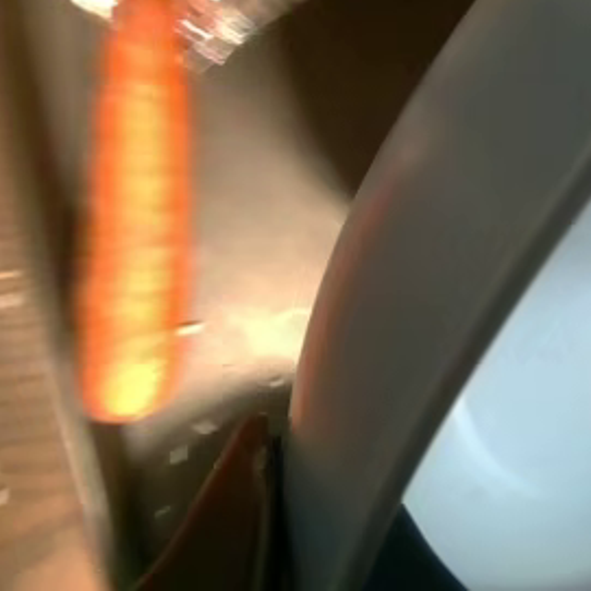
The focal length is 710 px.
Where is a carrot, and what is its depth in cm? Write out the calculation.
Position in the image: (134, 286)
Edges: (92, 166), (186, 171)
Apparent size = √((186 − 92)² + (171 − 166)²) = 94 px
True size ≈ 2.4 cm
Distance from the camera = focal length × true size ÷ apparent size = 710 × 2.4 ÷ 94 = 18.1 cm
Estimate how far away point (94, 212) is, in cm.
18.2
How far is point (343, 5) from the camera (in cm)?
19.1
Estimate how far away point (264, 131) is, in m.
0.20
